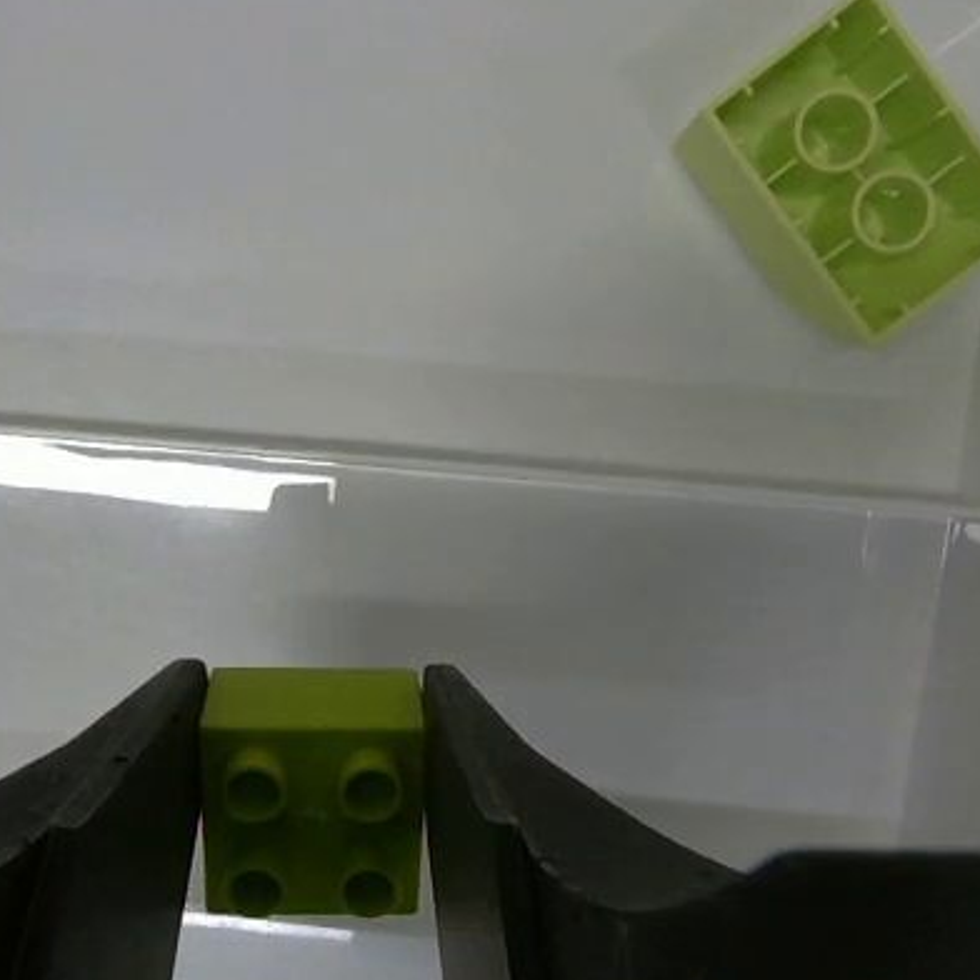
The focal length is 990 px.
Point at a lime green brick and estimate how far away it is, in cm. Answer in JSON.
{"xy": [841, 161], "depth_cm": 15.9}
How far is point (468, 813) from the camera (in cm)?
8.8
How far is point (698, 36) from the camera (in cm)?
17.6
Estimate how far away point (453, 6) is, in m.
0.178
